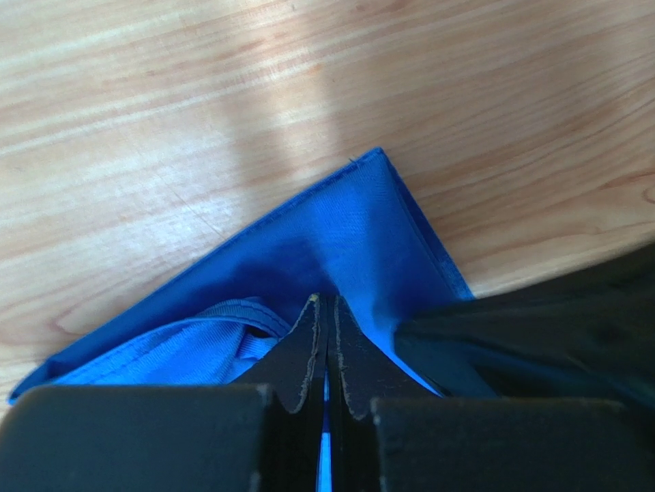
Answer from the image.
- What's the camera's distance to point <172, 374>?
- 6.0 inches from the camera.
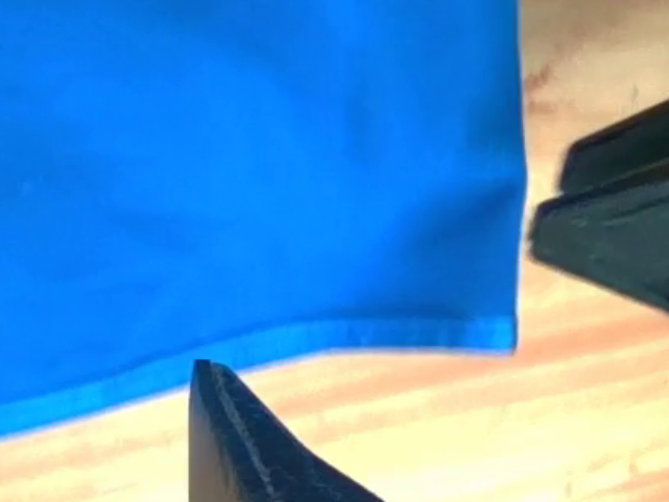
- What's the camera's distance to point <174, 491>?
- 11.1 inches from the camera.
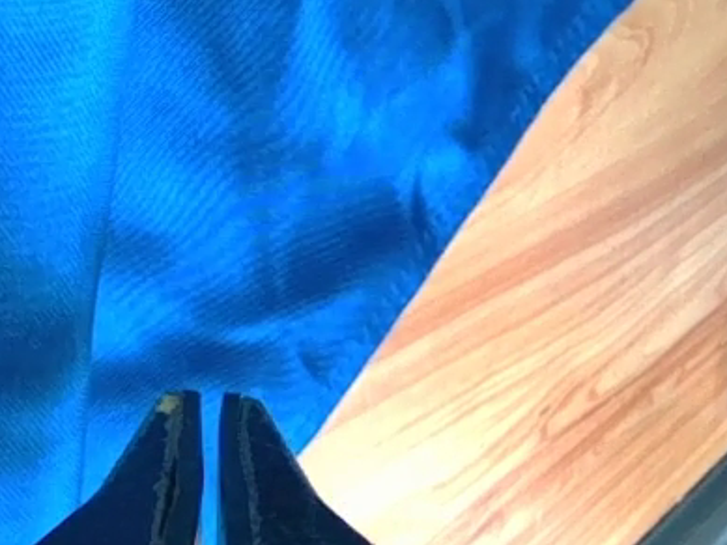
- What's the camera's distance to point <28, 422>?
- 6.1 inches from the camera.
